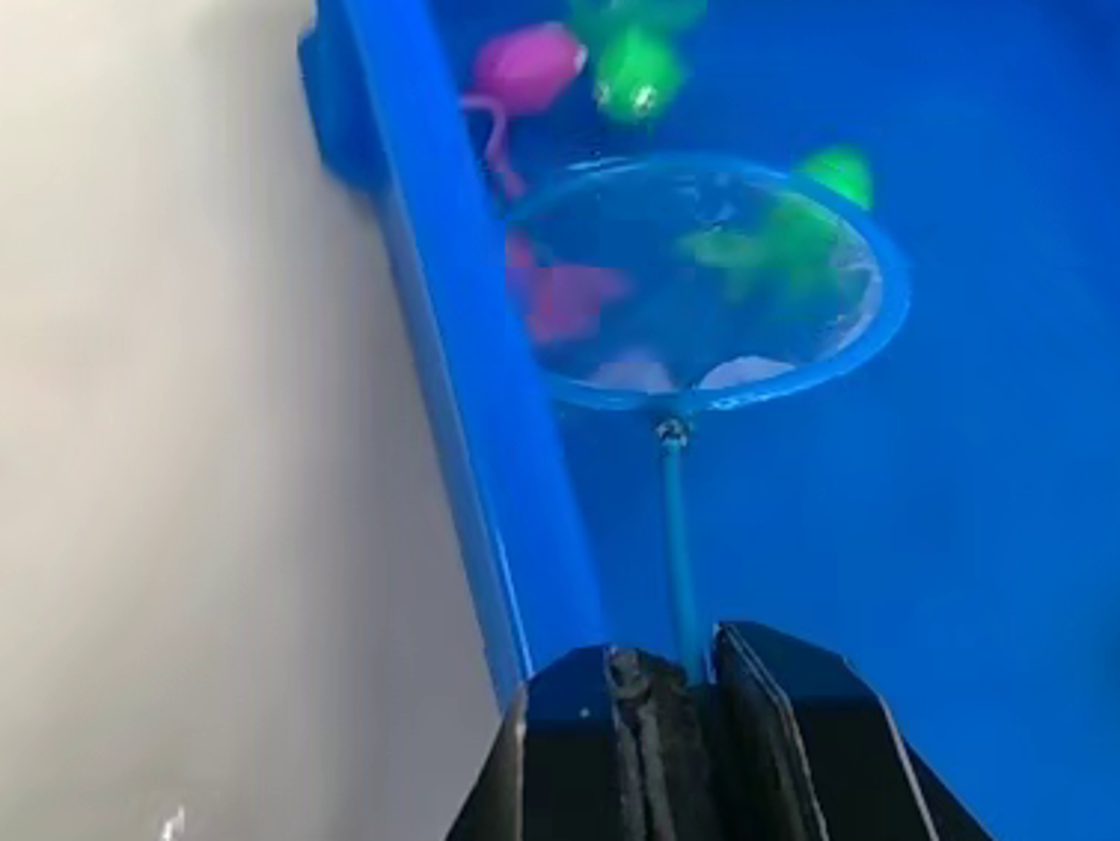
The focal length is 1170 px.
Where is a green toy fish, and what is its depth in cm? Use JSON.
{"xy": [631, 28], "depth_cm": 22.7}
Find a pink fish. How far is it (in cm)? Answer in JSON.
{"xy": [524, 66], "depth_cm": 21.4}
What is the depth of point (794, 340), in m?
0.188
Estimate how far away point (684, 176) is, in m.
0.196
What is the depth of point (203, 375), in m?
0.216
